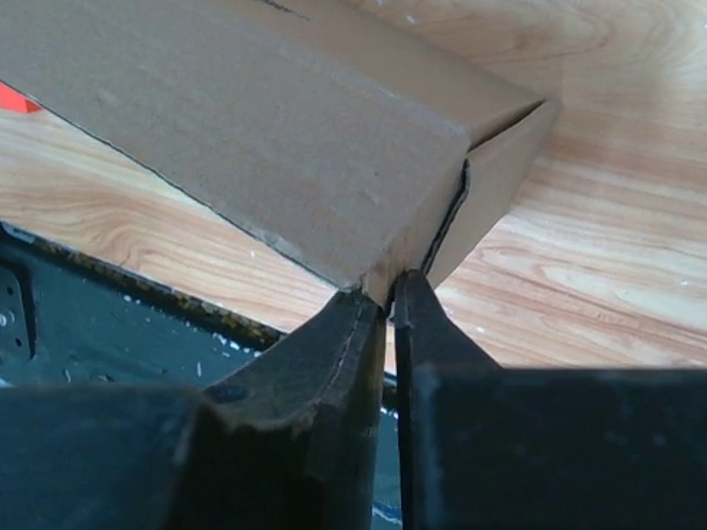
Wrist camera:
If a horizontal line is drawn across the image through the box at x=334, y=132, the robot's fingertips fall below it.
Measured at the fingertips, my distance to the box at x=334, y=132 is 37 millimetres.
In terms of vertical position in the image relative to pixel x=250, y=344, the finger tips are further up.
